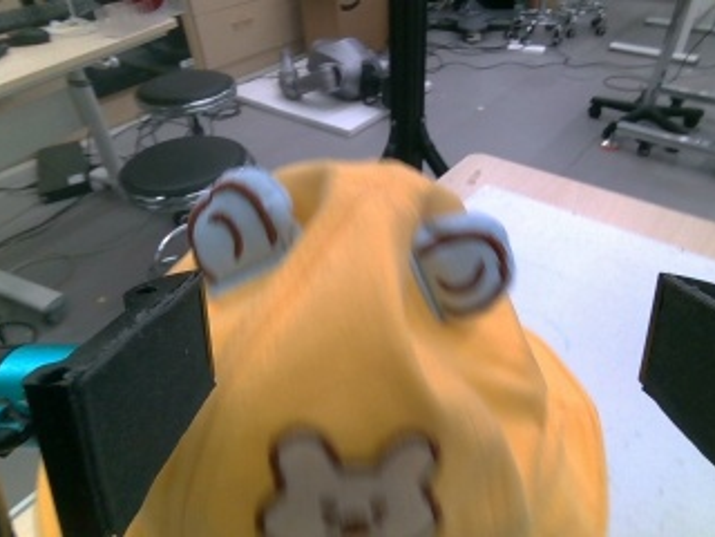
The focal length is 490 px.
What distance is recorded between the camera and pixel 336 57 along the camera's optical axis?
2240 millimetres

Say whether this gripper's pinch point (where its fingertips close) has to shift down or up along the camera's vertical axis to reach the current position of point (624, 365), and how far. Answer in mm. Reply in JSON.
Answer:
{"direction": "down", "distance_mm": 79}

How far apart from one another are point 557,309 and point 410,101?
1.02 metres

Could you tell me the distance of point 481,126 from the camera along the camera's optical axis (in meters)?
2.20

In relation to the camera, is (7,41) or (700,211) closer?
(7,41)

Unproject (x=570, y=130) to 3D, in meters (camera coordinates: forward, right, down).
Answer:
(2.127, 0.956, -0.616)

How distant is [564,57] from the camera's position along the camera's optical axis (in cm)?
283.4

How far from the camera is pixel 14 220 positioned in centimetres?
179.1

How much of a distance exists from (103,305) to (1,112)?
2.158 ft

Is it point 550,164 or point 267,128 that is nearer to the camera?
point 550,164

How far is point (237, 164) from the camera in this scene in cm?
117.5

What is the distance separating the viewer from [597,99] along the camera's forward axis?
2.17 m

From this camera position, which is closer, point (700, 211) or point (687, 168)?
point (700, 211)

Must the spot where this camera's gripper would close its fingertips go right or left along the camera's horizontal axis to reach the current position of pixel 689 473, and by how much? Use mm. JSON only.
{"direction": "right", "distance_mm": 231}

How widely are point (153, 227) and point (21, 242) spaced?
0.44 metres

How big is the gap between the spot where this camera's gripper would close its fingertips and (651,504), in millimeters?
333

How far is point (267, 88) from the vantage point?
2.56 metres

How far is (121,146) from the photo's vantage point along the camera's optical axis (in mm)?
2250

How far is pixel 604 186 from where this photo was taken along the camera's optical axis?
1.77 meters

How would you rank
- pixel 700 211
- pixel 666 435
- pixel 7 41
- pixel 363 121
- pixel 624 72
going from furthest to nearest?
pixel 624 72 > pixel 363 121 > pixel 700 211 > pixel 7 41 > pixel 666 435

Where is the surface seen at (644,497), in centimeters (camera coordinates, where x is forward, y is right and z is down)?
(33.6, 20.5, 16.4)

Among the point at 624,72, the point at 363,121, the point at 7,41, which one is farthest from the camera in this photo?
the point at 624,72

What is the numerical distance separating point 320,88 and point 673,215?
1940 mm

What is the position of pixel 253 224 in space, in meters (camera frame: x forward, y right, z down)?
(0.168, -0.035, -0.015)

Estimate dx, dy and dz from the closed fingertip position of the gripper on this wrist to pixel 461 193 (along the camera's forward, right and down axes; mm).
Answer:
(548, 129, -110)

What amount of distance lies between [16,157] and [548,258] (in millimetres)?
1669

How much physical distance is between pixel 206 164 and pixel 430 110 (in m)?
1.47
